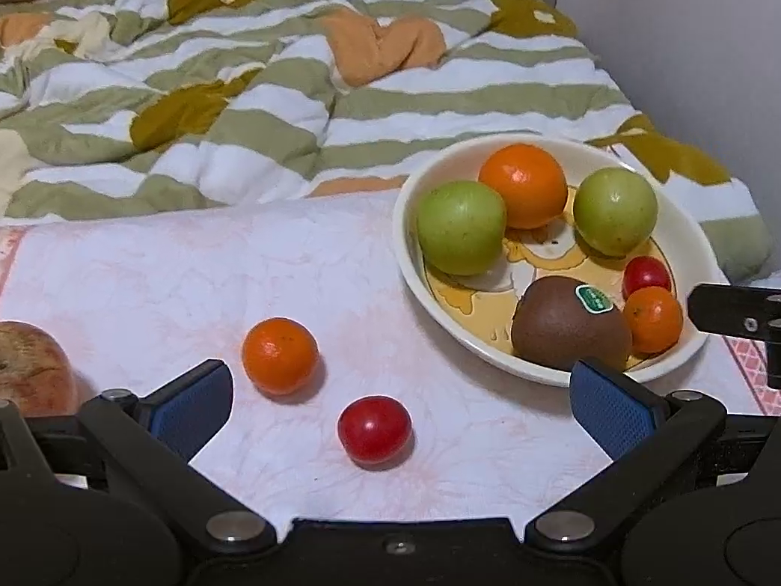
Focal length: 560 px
> If the reddish apple at (9, 379) marks the destination, how far should the mandarin at (280, 356) travel left/right, up/down and forward/back as the camera sees it? I need it in millimeters. No need to be exact.
left by 112 millimeters, then down by 6 millimeters, then back by 61 millimeters
> Destination is the pink towel at (141, 271). Moving the reddish apple at (9, 379) there: closer to the camera or farther from the camera?
farther
> The tomato at (374, 429) is where the pink towel at (141, 271) has to end up. Which way does it move, left or right?
right
> Compared to the tomato at (374, 429), is the pink towel at (141, 271) down or up on screen?
up
> Compared with 15 millimeters, is the mandarin at (280, 356) narrower?
no
